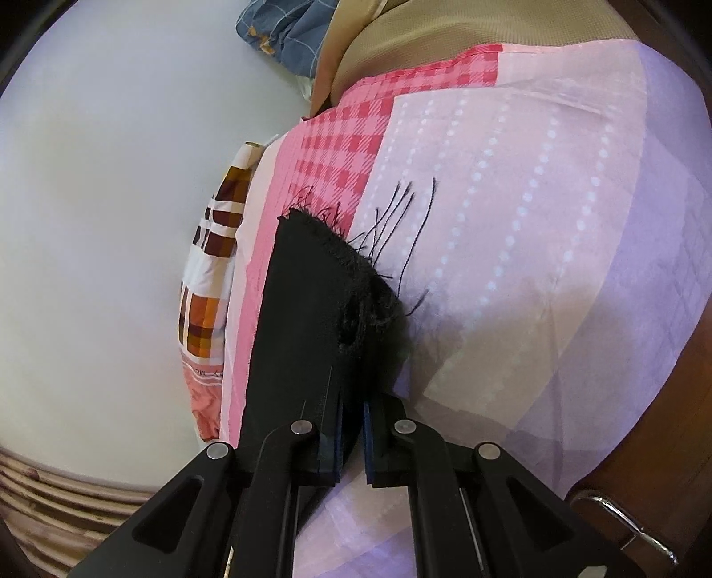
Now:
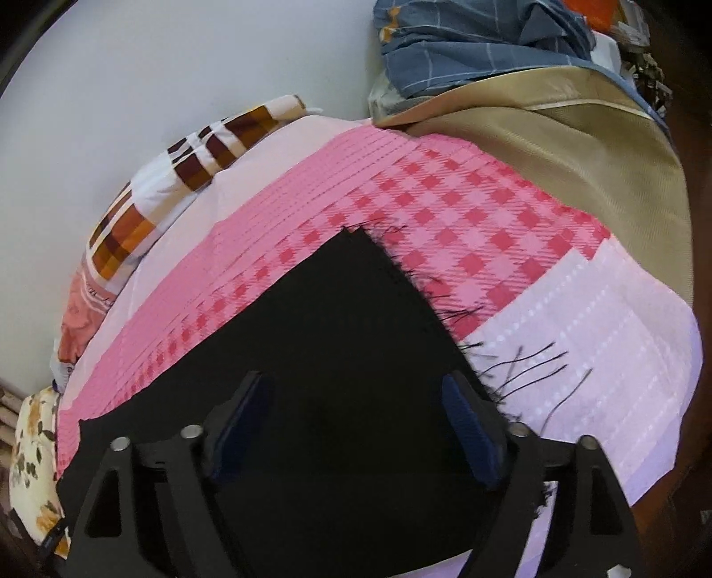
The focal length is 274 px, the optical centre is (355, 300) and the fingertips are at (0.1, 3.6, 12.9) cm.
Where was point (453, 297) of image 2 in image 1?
[338, 211]
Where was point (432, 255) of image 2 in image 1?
[325, 193]
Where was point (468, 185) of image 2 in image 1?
[332, 124]
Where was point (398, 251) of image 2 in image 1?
[312, 207]
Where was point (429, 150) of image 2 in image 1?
[314, 119]
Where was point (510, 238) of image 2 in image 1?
[358, 136]
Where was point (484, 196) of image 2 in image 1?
[340, 122]
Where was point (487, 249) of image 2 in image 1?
[348, 158]
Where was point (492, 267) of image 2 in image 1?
[353, 169]
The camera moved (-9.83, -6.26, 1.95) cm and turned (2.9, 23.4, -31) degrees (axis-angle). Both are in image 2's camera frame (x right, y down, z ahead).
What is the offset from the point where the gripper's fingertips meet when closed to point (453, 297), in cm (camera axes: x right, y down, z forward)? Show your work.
Same point in image 1: (338, 211)
Lens distortion: small
Corrected for the turn = (338, 211) rotated by (-2.9, -23.4, 31) degrees = (274, 193)
Shift in x = 274 - 453 = -179 px
Pixels from centre = 274 - 355 = -81 px
Depth = (focal length * move right - pixels from centre * move ahead) / shift = (274 * (-9.83) - (-81) * 1.95) / (-179) = (-2693.42 - (-157.95)) / (-179) = -2535.47 / (-179) = 14.2 cm
Right of the camera: about 5.3 cm
Down from the camera: about -0.2 cm
Offset = (right, down, depth) - fingertips = (5.3, -0.2, 14.2) - (0.1, 3.6, 12.9) = (5.2, -3.8, 1.3) cm
If I closed now, would that point be between the fingertips? no
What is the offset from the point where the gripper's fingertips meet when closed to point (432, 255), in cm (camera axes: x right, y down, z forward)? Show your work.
Same point in image 1: (325, 193)
Lens distortion: small
Corrected for the turn = (325, 193) rotated by (-2.9, -23.4, 31) degrees = (272, 168)
Shift in x = 272 - 432 = -160 px
Pixels from centre = 272 - 355 = -83 px
Depth = (focal length * move right - pixels from centre * move ahead) / shift = (274 * (-9.83) - (-83) * 1.95) / (-160) = (-2693.42 - (-161.85)) / (-160) = -2531.57 / (-160) = 15.8 cm
Right of the camera: about 4.6 cm
Down from the camera: about -2.7 cm
Offset = (right, down, depth) - fingertips = (4.6, -2.7, 15.8) - (0.1, 3.6, 12.9) = (4.5, -6.3, 2.9) cm
If I closed now, would that point be between the fingertips? no
